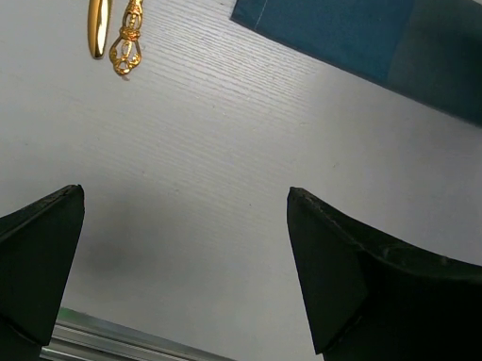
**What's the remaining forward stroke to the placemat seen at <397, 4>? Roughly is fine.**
About 22 cm along the axis.

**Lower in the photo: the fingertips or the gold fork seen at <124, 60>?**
The fingertips are lower in the photo.

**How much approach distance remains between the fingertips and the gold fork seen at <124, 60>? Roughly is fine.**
17 cm or so.

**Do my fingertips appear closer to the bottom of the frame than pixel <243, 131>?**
Yes.

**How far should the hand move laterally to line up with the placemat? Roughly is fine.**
It's 18 cm right.

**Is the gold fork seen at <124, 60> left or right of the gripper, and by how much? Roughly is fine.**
5 cm left.

